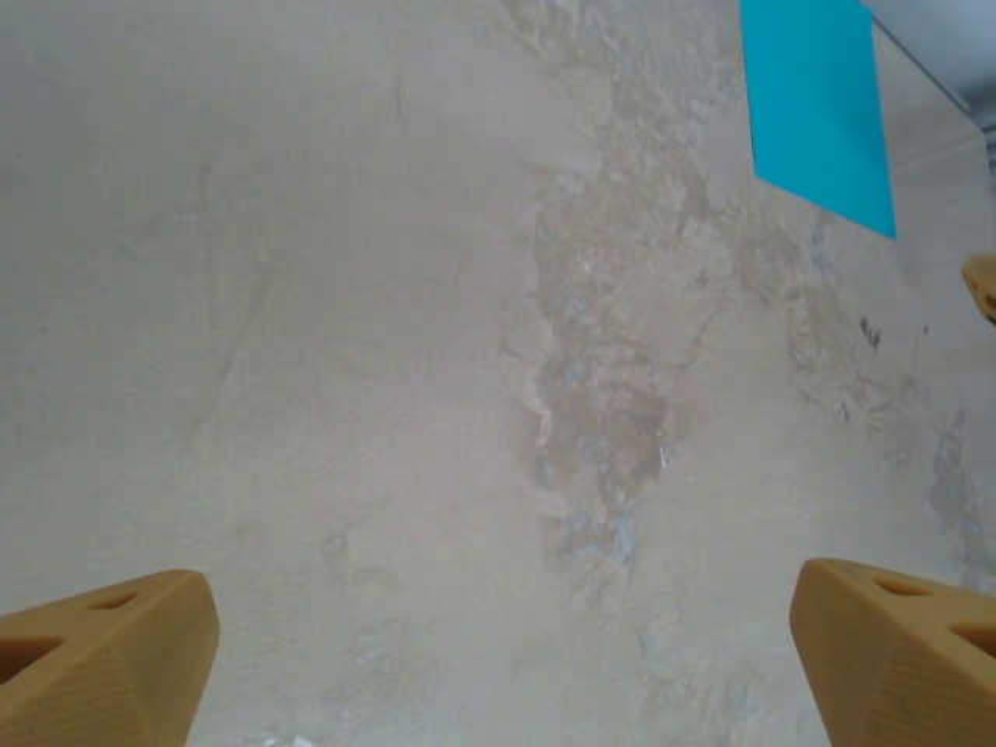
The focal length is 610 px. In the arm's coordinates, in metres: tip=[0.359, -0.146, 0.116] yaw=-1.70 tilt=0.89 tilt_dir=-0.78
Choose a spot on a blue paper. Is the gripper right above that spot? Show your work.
Blue paper: pixel (817, 128)
Spot straight below the gripper: (285, 546)
Gap right in the image ≈ 0.332 m
Gap up in the image ≈ 0.260 m
Image right, in the arm's axes = (cos(yaw), sin(yaw)) = (cos(-1.70), sin(-1.70)) = (-0.129, -0.992)
Image up, in the arm's axes = (-sin(yaw), cos(yaw)) = (0.992, -0.129)
Move = gap right · image right + gap up · image up = 0.332 · (-0.129, -0.992) + 0.260 · (0.992, -0.129) = (0.215, -0.363) m
Target = tip + move = (0.359, -0.146) + (0.215, -0.363) = (0.574, -0.509) m
Distance to move = √(0.215² + (-0.363)²) = 0.422 m
Lined up (within 0.02 m)? 0.422 ≥ 0.02, so no
